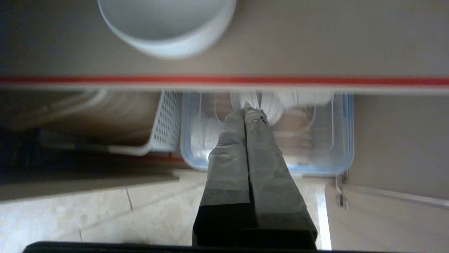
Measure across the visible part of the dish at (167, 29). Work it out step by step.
Actual size ≈ 9.2 cm
Opposite edges: (110, 29), (225, 29)
Size in pixels = 225 - 110 = 115 px
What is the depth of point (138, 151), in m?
0.46
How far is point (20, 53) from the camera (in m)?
0.26
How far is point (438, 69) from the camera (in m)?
0.20
